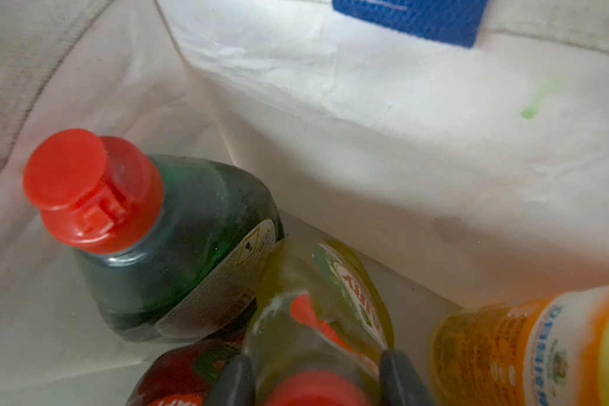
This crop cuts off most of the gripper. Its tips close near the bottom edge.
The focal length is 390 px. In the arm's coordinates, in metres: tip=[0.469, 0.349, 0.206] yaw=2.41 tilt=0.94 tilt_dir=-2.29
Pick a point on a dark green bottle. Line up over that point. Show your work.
Dark green bottle: at (184, 256)
Where the gripper would land: (320, 379)
Offset right in the picture ~ -0.047 m
Offset up in the picture ~ 0.034 m
Picture right, in the arm's axes = (cos(yaw), sin(yaw)) = (cos(2.41), sin(2.41)) = (-0.744, 0.668)
Picture up, in the arm's axes = (-sin(yaw), cos(yaw)) = (-0.668, -0.744)
Move = offset right * picture right + offset up * picture up = -0.047 * (-0.744, 0.668) + 0.034 * (-0.668, -0.744) = (0.012, -0.057) m
Target = tip + move = (0.469, 0.349) + (0.012, -0.057) = (0.481, 0.292) m
Distance to move = sqrt(0.012**2 + (-0.057)**2) = 0.058 m
Lined up to begin with (within 0.02 m)? 0.058 >= 0.02, so no
